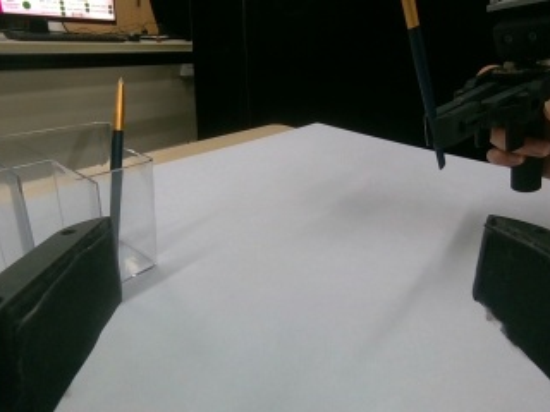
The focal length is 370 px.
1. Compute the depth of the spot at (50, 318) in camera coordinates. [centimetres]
6.0 cm or so.
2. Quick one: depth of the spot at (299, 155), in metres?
About 0.561 m from the camera.
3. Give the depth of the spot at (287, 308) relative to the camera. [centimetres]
Estimated at 25.6 cm.
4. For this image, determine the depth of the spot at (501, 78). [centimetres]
Roughly 31.0 cm.
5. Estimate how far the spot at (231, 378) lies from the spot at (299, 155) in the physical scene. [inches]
My estimate is 15.9 in.
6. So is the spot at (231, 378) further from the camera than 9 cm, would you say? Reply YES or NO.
YES
